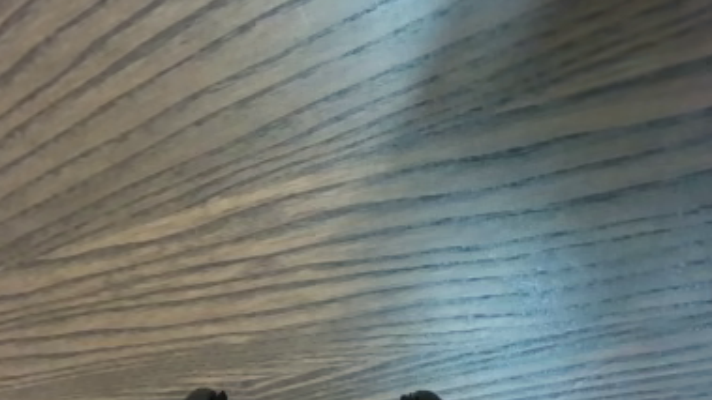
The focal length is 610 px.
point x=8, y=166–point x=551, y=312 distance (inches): 7.4
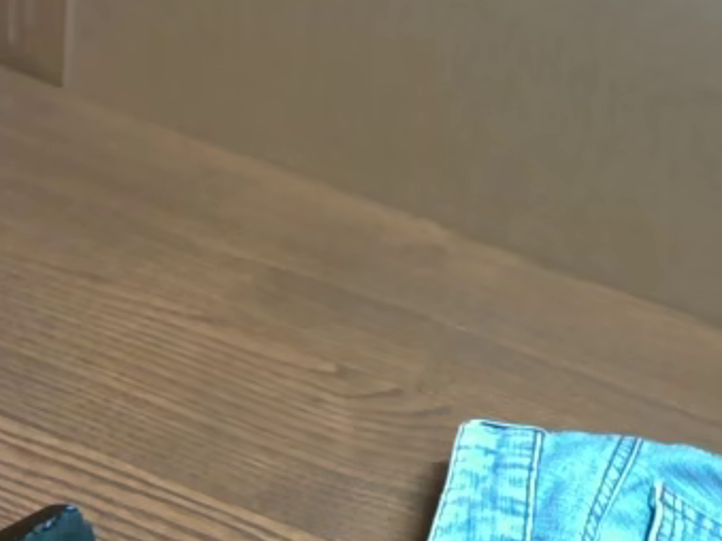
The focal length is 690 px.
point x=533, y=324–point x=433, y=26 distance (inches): 9.9
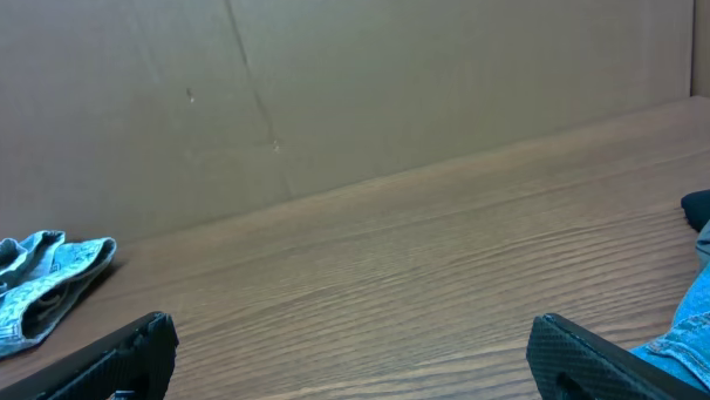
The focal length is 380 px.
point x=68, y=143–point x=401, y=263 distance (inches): 22.0
